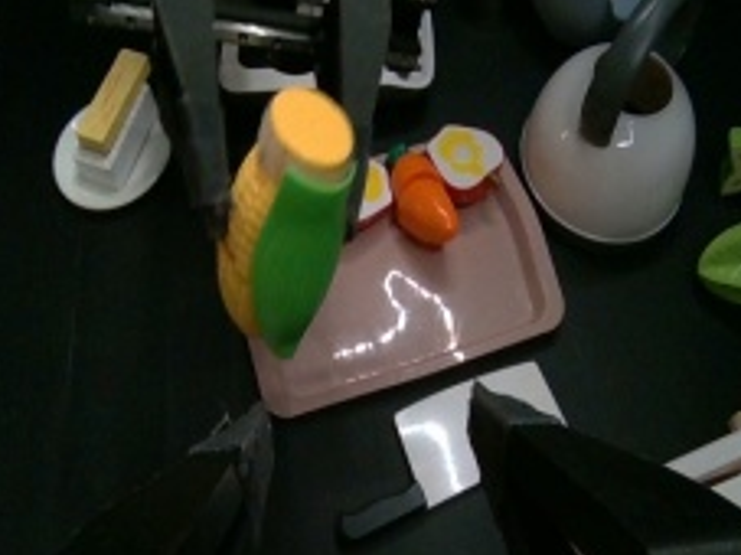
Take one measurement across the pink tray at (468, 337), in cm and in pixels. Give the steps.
True size: about 21.0 cm
Opposite edges: (257, 378), (543, 235)
Size in the image = sqrt((543 - 257)^2 + (378 - 235)^2) = 320 px
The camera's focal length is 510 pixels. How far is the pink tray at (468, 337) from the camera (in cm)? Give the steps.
Depth = focal length * true size / size in the image = 510 * 21.0 / 320 = 33.5 cm
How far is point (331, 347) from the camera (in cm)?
33.9
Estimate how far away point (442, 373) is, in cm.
33.3
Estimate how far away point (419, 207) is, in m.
0.35
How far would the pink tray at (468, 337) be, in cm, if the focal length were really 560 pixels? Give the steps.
Depth = focal length * true size / size in the image = 560 * 21.0 / 320 = 36.8 cm
